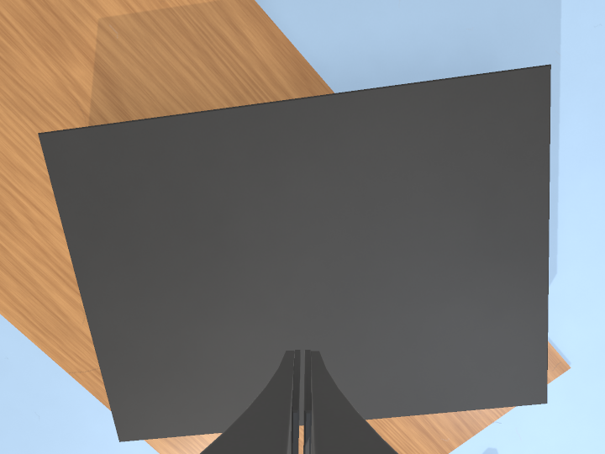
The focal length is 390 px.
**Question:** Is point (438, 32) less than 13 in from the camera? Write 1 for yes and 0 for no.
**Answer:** 1

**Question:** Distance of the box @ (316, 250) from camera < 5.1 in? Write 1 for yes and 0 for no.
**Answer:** 0

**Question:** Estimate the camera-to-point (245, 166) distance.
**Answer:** approximately 7.3 in

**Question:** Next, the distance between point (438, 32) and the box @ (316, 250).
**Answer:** approximately 5.3 in

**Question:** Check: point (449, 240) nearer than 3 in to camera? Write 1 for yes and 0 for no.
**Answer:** 0

